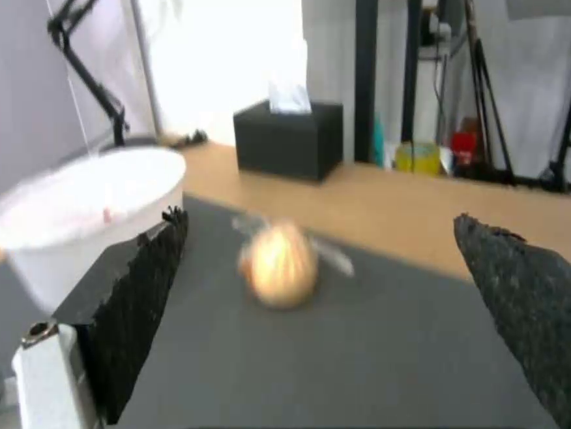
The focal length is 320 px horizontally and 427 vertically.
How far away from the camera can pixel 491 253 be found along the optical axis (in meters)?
0.101

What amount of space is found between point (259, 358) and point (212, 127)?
0.683 meters

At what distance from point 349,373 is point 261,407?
8.8cm

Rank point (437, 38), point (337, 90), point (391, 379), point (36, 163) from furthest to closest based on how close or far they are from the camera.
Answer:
point (437, 38)
point (36, 163)
point (337, 90)
point (391, 379)

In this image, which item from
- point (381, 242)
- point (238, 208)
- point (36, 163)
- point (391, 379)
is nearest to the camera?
point (391, 379)

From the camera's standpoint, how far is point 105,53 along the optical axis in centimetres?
99.4

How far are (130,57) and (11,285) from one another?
0.648 meters

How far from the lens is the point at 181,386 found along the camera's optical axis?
0.312 m

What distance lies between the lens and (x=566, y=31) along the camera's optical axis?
2.160m

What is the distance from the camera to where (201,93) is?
0.898m

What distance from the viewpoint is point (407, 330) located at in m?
0.338

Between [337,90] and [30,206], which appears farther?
[337,90]

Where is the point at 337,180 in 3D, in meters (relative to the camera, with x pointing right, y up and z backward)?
(0.105, 0.051, -0.634)

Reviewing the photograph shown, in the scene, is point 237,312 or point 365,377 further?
point 237,312

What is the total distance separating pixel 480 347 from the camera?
1.027ft

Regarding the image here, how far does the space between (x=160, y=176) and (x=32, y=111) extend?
2.802 ft

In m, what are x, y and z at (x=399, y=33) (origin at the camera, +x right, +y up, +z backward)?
(0.428, 0.510, -1.190)

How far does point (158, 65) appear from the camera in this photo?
0.957 meters

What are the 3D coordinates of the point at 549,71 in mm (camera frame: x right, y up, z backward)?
(1929, 783, -2274)

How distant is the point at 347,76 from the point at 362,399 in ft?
2.487

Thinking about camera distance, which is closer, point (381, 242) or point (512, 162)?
point (381, 242)

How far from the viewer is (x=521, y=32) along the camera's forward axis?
2290 mm

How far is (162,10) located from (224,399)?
848mm
